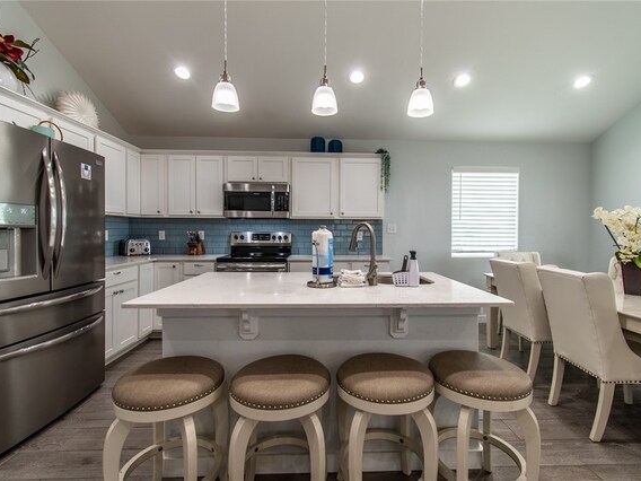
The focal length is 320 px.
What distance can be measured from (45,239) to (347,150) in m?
3.32

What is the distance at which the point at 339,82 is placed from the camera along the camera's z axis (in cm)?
346

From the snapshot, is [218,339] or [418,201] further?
[418,201]

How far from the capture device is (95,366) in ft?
8.28

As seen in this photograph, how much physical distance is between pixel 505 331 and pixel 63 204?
3.55 m

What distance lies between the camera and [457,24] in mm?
2840

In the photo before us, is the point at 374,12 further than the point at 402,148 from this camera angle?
No

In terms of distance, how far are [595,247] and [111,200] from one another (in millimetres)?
6026

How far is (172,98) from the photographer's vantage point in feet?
12.3

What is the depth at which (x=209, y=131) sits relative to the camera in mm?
4299

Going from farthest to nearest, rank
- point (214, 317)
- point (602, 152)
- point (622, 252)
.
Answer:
point (602, 152) > point (622, 252) > point (214, 317)

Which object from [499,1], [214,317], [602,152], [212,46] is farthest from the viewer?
[602,152]

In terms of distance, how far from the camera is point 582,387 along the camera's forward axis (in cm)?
248

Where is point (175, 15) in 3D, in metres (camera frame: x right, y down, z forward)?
(-1.25, -1.96, 2.89)

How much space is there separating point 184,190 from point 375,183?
2.38 metres

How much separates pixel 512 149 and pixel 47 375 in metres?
5.34

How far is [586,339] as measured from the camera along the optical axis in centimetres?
190

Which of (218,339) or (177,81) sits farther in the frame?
(177,81)

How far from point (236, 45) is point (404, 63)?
1.65m

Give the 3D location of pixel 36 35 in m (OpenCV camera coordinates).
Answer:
(-2.57, -1.87, 3.09)

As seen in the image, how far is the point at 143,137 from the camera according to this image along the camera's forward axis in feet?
14.5

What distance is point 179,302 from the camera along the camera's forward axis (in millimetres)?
1362

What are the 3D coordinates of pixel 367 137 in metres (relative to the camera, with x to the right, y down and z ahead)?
(0.64, -1.39, 4.34)
